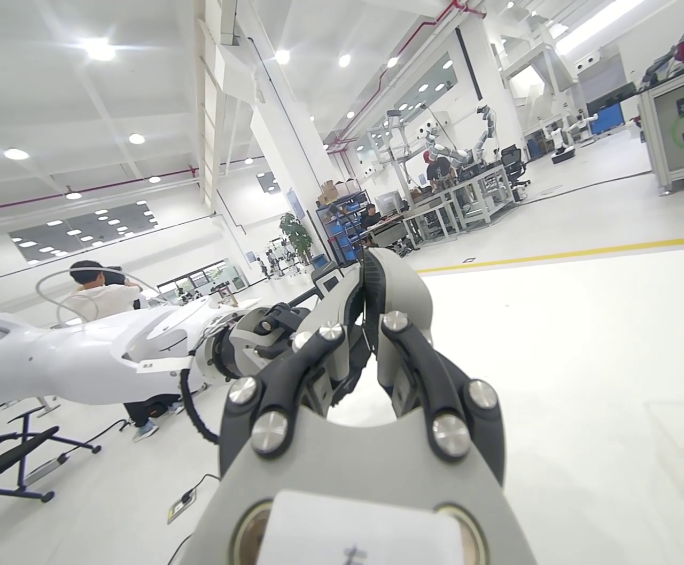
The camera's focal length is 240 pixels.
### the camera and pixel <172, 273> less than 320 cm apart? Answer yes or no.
No.

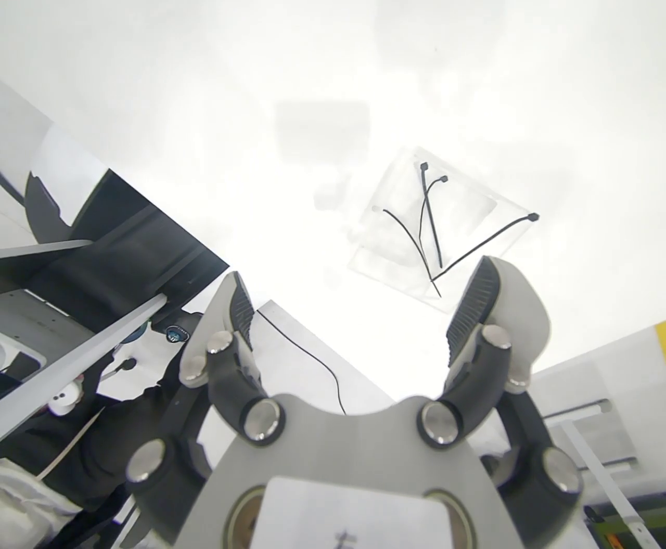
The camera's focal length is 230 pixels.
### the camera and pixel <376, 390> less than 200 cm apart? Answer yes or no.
Yes.

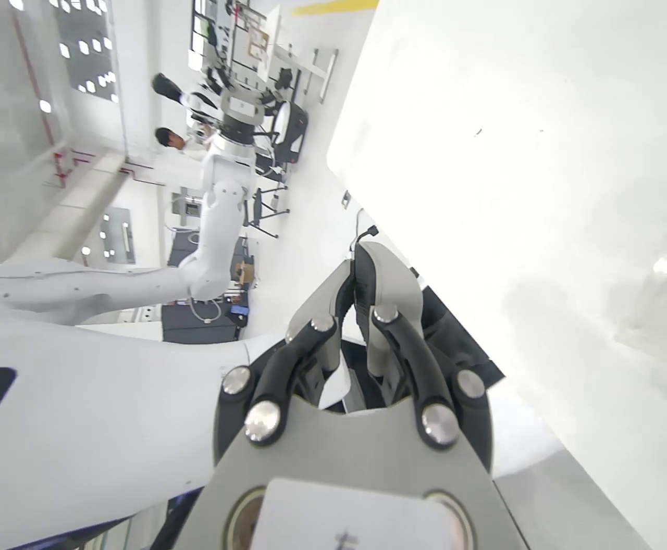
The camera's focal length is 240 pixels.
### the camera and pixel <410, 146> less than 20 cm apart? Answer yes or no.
No.

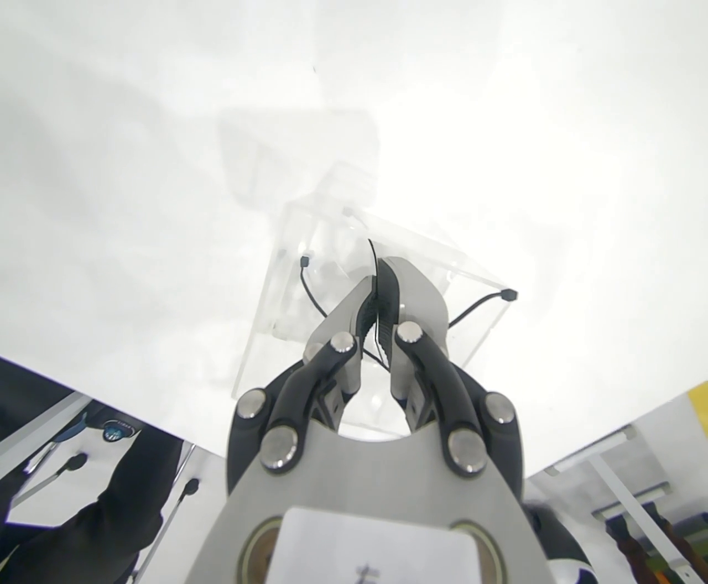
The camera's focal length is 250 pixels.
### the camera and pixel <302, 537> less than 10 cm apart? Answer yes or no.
Yes.

